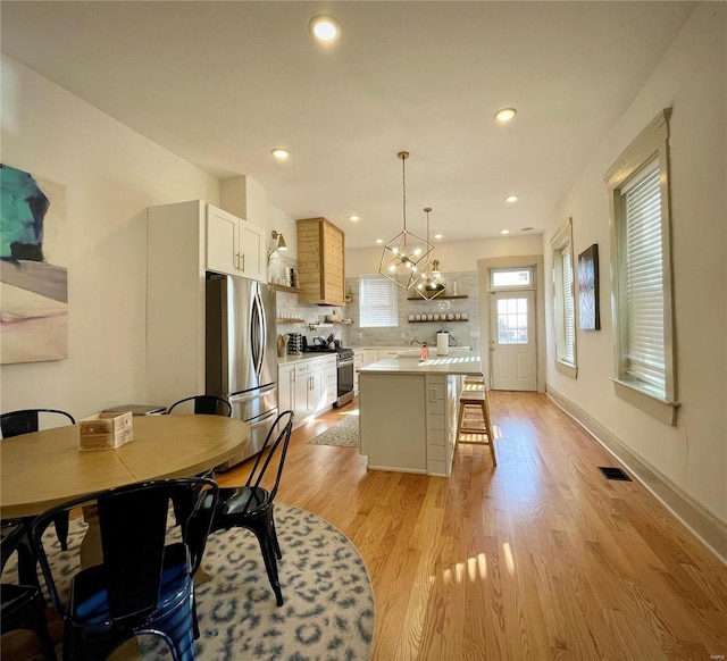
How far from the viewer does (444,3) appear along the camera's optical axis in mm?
1884

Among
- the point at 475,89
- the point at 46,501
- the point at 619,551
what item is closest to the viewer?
the point at 46,501

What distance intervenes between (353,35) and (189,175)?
2.36 metres

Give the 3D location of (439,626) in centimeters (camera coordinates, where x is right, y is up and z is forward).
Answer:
(31, -121, 146)

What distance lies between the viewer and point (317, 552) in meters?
1.97

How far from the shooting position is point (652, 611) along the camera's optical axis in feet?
4.97

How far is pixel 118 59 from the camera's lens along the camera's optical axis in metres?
2.27

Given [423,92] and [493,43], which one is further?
[423,92]

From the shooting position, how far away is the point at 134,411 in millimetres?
2719

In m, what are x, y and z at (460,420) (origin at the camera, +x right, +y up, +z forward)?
(0.89, -0.83, 3.29)

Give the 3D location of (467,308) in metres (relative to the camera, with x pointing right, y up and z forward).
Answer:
(2.05, 0.44, 7.05)

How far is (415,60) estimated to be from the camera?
228 cm

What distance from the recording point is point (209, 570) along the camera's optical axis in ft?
6.03

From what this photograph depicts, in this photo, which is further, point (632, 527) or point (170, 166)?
point (170, 166)

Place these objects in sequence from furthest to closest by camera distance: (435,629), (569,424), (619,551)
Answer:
1. (569,424)
2. (619,551)
3. (435,629)

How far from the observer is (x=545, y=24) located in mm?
2014

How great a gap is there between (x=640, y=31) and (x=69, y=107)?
12.4 feet

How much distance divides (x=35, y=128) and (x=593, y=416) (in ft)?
17.7

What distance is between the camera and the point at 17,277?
2240 mm

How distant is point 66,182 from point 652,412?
14.7ft

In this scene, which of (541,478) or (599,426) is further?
(599,426)

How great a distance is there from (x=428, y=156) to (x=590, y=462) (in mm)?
3234

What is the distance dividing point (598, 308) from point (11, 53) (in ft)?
16.4
